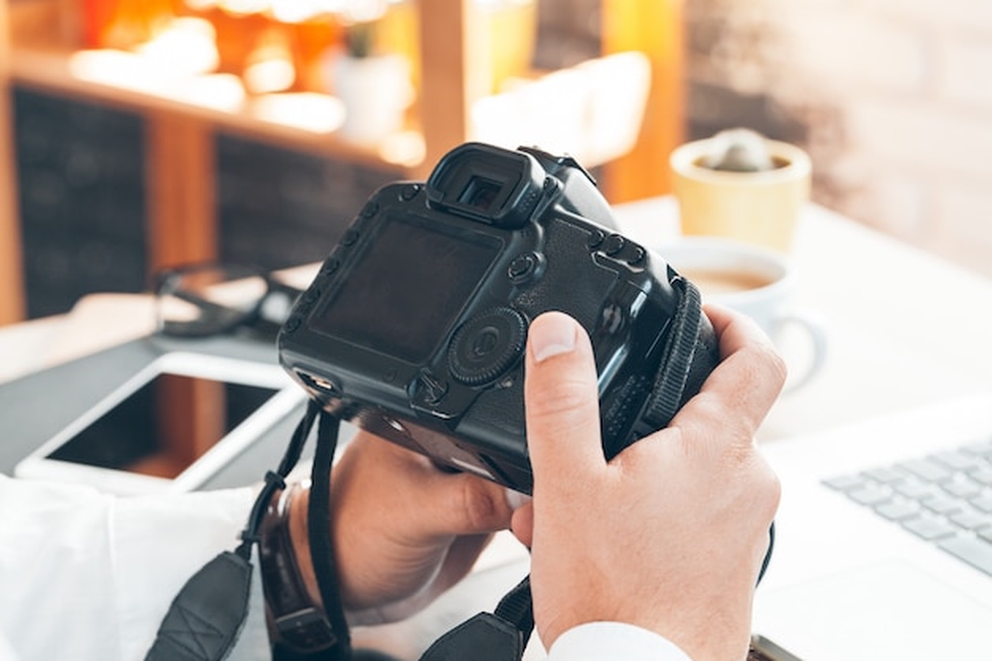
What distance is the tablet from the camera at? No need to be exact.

111 cm

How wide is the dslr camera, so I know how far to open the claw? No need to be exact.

14 cm

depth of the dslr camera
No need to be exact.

92 cm

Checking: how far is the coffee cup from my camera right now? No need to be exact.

117 cm

